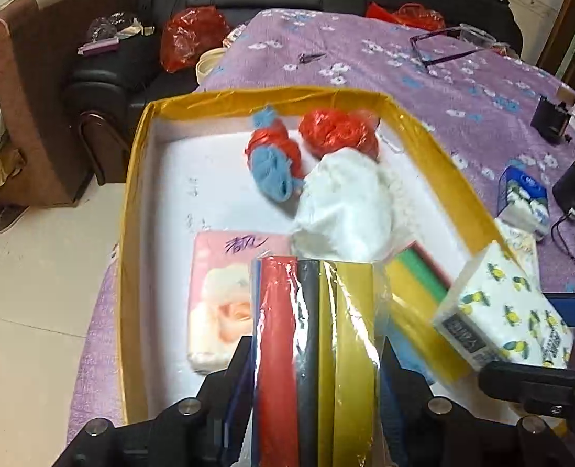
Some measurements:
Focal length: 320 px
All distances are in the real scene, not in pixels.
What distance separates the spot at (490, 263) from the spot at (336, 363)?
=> ~8.4 cm.
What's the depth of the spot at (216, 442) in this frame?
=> ~6.6 cm.
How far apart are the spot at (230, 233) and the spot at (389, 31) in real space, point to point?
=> ~60.6 cm.
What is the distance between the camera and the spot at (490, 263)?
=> ~12.3 cm.
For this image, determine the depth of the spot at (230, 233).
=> ~18.0 cm.
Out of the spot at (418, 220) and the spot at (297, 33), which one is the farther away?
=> The spot at (297, 33).
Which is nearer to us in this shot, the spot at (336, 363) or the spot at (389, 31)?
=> The spot at (336, 363).
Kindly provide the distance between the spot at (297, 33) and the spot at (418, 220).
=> ~42.8 cm.
